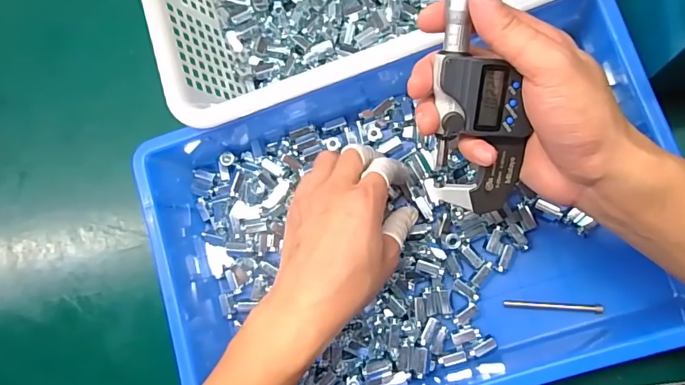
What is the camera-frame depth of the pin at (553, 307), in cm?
33.9
